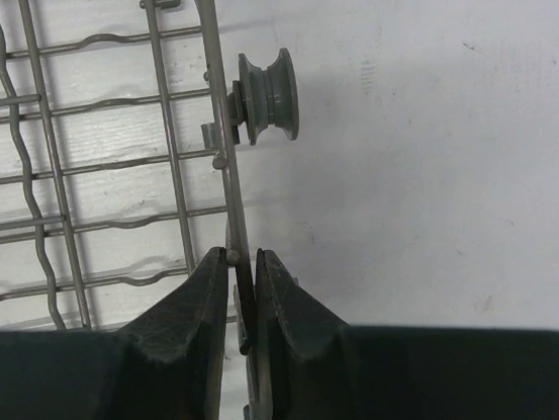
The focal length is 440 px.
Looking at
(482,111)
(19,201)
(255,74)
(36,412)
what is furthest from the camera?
(482,111)

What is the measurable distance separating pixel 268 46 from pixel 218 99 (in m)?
0.097

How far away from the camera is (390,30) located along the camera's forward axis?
0.222m

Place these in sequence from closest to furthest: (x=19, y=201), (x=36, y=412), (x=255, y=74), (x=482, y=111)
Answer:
(x=36, y=412) < (x=255, y=74) < (x=19, y=201) < (x=482, y=111)

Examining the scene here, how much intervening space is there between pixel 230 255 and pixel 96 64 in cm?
12.9

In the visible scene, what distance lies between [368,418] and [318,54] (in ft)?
0.687

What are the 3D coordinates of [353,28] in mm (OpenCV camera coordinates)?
(36, -90, 219)

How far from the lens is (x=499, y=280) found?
253mm

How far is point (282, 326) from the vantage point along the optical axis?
8.2 centimetres

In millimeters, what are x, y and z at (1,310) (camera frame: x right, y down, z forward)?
(-145, 52, 218)

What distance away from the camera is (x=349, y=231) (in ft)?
0.775

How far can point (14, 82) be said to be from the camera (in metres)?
0.202

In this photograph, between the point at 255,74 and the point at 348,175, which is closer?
the point at 255,74

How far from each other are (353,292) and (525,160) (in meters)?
0.116

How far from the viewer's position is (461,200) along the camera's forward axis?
0.242 meters

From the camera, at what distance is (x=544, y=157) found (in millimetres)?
244

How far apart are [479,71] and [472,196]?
6.5cm

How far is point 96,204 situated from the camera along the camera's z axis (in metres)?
0.216

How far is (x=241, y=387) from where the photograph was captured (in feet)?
0.789

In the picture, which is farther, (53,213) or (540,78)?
(540,78)

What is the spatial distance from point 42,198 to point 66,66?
66 mm

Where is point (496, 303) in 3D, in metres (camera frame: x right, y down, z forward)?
(0.121, 0.052, 0.255)
